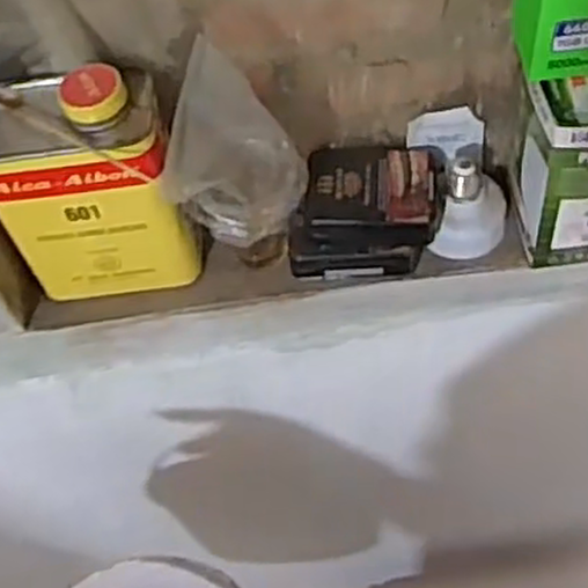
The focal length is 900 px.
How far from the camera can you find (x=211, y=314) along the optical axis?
0.674m

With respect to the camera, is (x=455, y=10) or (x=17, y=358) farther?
(x=17, y=358)

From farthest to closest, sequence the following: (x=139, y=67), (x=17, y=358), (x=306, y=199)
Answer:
1. (x=17, y=358)
2. (x=306, y=199)
3. (x=139, y=67)

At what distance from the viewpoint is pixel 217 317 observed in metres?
0.676

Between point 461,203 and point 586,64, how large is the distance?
0.148 metres

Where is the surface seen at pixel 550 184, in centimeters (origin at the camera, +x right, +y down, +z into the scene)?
(16.4, -6.9, 55.8)

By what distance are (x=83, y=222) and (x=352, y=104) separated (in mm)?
209

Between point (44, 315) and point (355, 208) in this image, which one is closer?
point (355, 208)

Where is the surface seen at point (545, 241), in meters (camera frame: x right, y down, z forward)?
(0.175, -0.036, 0.612)

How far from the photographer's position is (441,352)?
2.457ft

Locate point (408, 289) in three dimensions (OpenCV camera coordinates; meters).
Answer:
(0.085, -0.003, 0.667)

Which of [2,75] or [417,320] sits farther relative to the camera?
[417,320]

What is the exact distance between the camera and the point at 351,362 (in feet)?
2.451

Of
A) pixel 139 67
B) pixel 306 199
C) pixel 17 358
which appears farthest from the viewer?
pixel 17 358

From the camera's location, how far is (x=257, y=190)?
1.926 feet

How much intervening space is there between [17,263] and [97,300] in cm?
7.0

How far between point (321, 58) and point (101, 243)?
0.201 m

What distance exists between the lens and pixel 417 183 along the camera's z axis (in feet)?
2.033

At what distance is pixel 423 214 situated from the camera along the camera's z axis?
605 mm

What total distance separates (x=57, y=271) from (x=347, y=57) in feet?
0.855

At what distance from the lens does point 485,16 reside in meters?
0.619

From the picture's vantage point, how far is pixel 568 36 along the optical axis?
496 millimetres

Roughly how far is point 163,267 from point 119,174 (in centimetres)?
11.0
